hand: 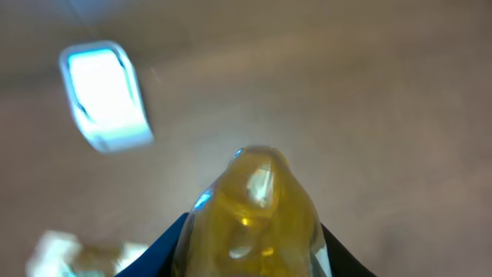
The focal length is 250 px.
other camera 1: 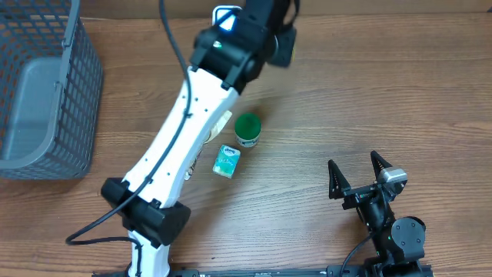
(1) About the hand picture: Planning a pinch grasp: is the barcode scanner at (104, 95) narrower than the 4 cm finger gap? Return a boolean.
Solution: false
